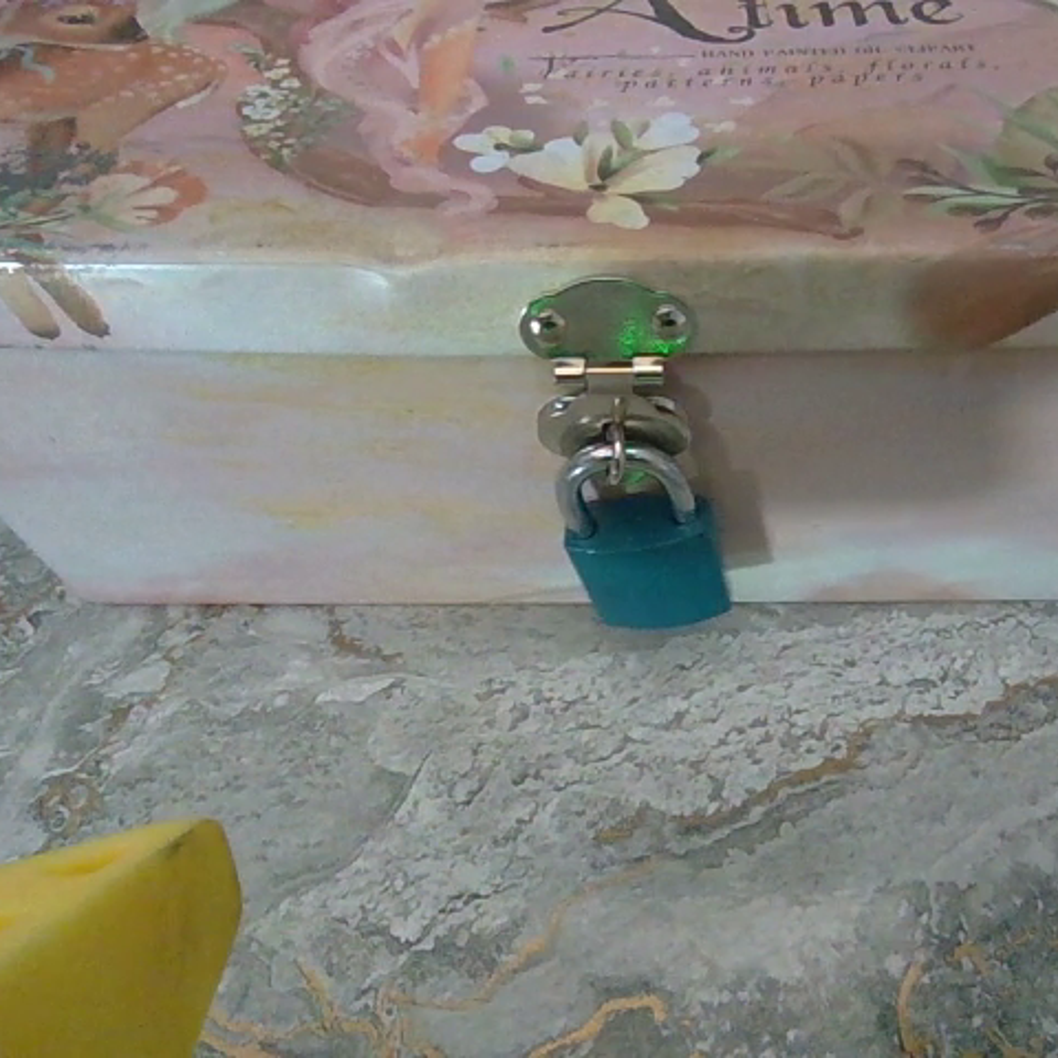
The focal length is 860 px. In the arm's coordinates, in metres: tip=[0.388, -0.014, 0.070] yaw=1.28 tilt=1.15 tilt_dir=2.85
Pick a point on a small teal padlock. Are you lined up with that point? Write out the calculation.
Small teal padlock: at (646, 565)
Going straight down, the gripper lands at: (661, 972)
Offset right in the image ≈ -0.002 m
Offset up in the image ≈ 0.056 m
Image right, in the arm's axes = (cos(yaw), sin(yaw)) = (cos(1.28), sin(1.28)) = (0.287, 0.958)
Image up, in the arm's axes = (-sin(yaw), cos(yaw)) = (-0.958, 0.287)
Move = offset right × image right + offset up × image up = -0.002 × (0.287, 0.958) + 0.056 × (-0.958, 0.287) = (-0.054, 0.014) m
Goal = tip + move = (0.388, -0.014) + (-0.054, 0.014) = (0.334, 0.000) m
Distance to move = √((-0.054)² + 0.014²) = 0.056 m
Lined up (within 0.02 m)? 0.056 ≥ 0.02, so no
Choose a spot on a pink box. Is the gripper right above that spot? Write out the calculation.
Pink box: at (871, 441)
Going straight down, the gripper lands at: (661, 972)
Offset right in the image ≈ 0.033 m
Offset up in the image ≈ 0.066 m
Image right, in the arm's axes = (cos(yaw), sin(yaw)) = (cos(1.28), sin(1.28)) = (0.287, 0.958)
Image up, in the arm's axes = (-sin(yaw), cos(yaw)) = (-0.958, 0.287)
Move = offset right × image right + offset up × image up = 0.033 × (0.287, 0.958) + 0.066 × (-0.958, 0.287) = (-0.054, 0.051) m
Goal = tip + move = (0.388, -0.014) + (-0.054, 0.051) = (0.334, 0.037) m
Distance to move = √((-0.054)² + 0.051²) = 0.074 m
Lined up (within 0.02 m)? 0.074 ≥ 0.02, so no
